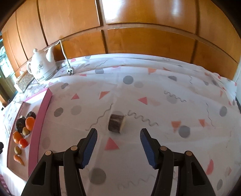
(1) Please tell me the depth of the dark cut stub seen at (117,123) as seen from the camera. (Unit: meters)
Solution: 0.154 meters
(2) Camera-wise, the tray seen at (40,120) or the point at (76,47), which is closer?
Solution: The tray seen at (40,120)
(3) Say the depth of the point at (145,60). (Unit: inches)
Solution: 12.1 inches
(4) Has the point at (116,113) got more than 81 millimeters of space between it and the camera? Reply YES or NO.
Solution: YES
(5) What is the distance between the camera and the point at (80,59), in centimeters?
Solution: 38.2 centimeters
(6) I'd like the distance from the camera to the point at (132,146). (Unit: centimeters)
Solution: 15.0 centimeters
